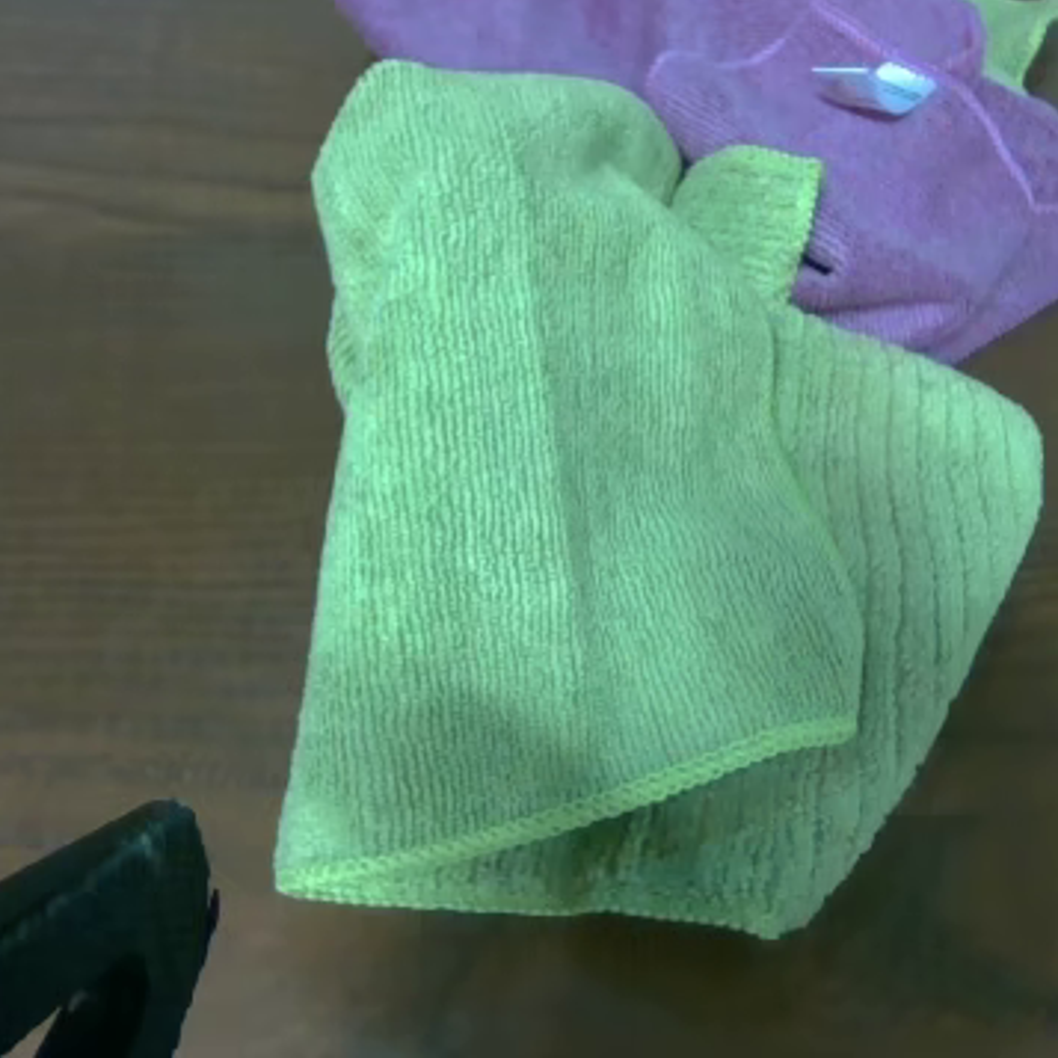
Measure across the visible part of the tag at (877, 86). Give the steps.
Actual size ≈ 3.6 cm
Edges: (813, 71), (925, 97)
Size in pixels = √((925 - 813)² + (97 - 71)²) = 115 px
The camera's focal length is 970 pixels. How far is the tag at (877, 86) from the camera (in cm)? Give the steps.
Depth = focal length × actual size / size in pixels = 970 × 3.6 / 115 = 30.4 cm
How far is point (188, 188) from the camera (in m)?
0.291
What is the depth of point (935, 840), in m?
0.203
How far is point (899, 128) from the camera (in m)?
0.289
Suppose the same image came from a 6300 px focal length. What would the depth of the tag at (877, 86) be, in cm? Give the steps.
Depth = focal length × actual size / size in pixels = 6300 × 3.6 / 115 = 197.2 cm
